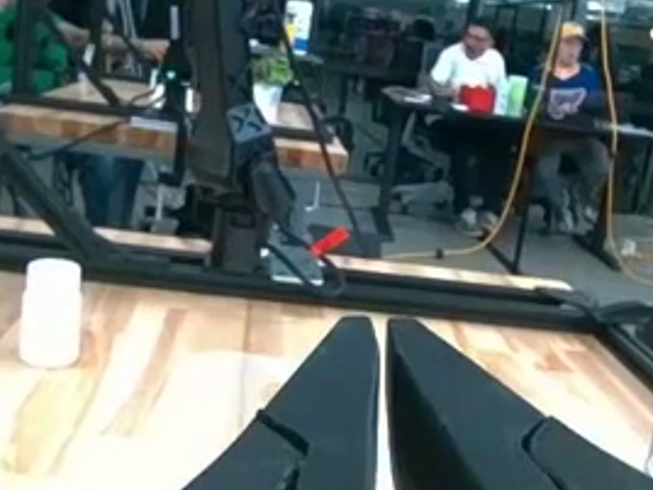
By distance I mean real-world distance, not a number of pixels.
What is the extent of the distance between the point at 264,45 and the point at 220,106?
0.070 metres

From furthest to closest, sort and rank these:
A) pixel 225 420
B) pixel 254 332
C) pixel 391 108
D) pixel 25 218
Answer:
pixel 391 108, pixel 25 218, pixel 254 332, pixel 225 420

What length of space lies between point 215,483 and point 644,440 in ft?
1.903

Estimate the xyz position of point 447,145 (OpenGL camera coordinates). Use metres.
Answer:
(0.548, 0.456, -3.607)

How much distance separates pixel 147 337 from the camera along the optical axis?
64.0 cm

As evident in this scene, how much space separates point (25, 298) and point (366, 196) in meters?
3.196

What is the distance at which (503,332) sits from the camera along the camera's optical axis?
763 mm

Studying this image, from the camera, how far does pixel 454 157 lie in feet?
11.844

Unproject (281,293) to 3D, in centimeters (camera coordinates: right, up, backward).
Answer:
(-4.3, -4.6, -76.8)

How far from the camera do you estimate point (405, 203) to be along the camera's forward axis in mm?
3675

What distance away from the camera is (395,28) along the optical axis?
155.61 inches

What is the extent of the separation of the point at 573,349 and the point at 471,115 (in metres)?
2.770

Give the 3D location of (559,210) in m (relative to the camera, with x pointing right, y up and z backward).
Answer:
(1.063, 0.158, -3.628)

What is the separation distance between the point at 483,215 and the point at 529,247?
253 millimetres

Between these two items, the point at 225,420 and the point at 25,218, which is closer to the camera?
the point at 225,420

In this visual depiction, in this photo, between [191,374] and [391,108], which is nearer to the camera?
[191,374]

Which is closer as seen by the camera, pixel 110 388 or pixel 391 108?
pixel 110 388

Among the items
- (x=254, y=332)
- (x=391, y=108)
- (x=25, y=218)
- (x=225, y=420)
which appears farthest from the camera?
(x=391, y=108)

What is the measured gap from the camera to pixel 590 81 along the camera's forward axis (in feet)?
11.806

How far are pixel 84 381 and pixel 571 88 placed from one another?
132.23 inches

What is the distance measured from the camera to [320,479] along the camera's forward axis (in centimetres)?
6.4

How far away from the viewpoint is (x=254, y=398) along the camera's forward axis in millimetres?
565

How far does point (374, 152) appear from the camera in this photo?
377.2 centimetres
